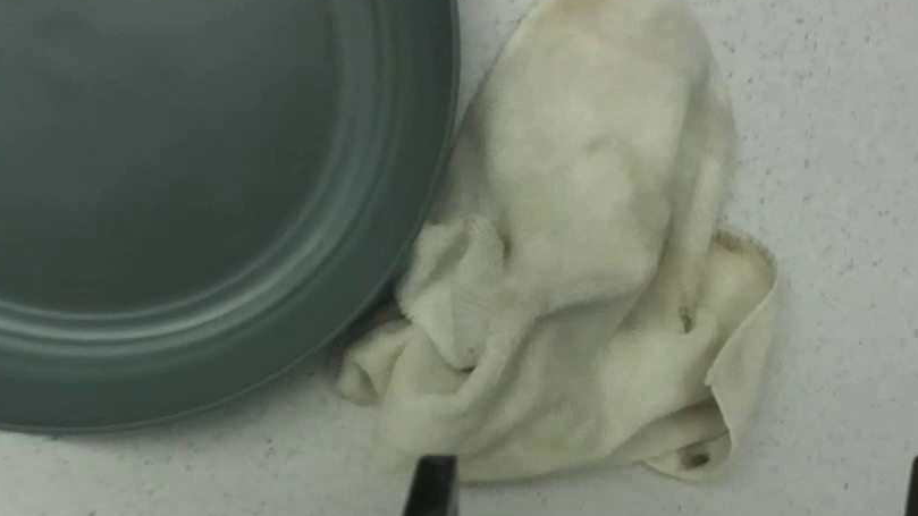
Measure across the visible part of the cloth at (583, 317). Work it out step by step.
Actual size ≈ 18.5 cm
Opposite edges: (502, 481), (712, 59)
Apparent size = sqrt((712 - 502)^2 + (481 - 59)^2) = 471 px
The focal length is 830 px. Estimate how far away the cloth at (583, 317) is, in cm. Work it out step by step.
Distance from the camera = focal length * actual size / apparent size = 830 * 18.5 / 471 = 32.6 cm
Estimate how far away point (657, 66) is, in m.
0.311
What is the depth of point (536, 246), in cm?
30.9
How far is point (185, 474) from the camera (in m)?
0.332
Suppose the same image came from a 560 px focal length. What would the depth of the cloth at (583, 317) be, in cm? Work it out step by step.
Distance from the camera = focal length * actual size / apparent size = 560 * 18.5 / 471 = 22.0 cm
